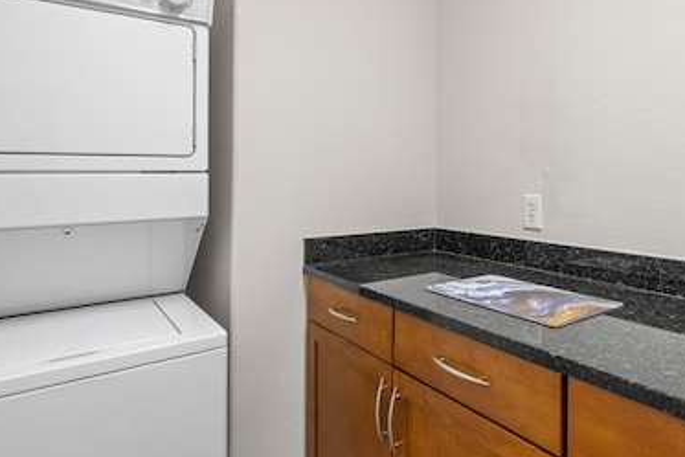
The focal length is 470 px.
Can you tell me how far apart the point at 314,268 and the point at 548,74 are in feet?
3.49

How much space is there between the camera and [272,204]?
1.68 metres

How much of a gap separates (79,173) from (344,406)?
1034 mm

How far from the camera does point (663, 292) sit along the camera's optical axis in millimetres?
1231

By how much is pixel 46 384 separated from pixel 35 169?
0.52 metres

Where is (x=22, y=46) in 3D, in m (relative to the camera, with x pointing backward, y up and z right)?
(-1.23, 0.46, -0.78)

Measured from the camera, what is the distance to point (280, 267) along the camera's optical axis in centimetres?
172

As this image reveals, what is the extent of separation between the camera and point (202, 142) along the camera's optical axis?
147cm

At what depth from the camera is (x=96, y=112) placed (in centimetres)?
133

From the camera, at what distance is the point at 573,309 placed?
1098 millimetres

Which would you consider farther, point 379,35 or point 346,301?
point 379,35

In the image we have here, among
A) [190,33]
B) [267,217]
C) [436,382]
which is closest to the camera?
[436,382]

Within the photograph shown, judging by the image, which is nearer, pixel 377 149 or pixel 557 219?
pixel 557 219

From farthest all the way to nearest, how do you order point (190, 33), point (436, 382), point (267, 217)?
point (267, 217) → point (190, 33) → point (436, 382)

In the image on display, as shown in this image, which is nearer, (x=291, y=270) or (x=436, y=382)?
(x=436, y=382)

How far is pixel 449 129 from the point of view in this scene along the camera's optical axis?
195 centimetres

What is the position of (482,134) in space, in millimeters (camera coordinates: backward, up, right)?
(-1777, 376, 564)

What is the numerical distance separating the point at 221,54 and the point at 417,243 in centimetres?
108

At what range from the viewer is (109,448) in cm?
120

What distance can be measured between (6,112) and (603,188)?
5.35 ft

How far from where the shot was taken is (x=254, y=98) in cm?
161

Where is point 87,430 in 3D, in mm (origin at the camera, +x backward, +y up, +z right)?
(-1175, -436, -550)

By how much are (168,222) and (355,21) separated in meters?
1.01
